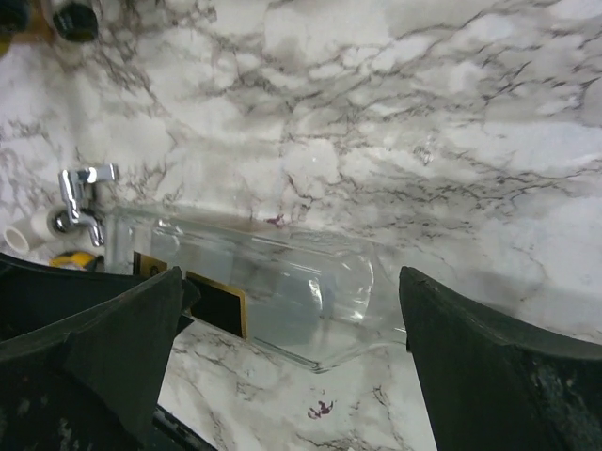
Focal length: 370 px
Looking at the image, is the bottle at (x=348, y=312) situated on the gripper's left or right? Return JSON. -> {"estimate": "right"}
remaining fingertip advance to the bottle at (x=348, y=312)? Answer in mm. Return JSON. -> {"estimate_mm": 33}
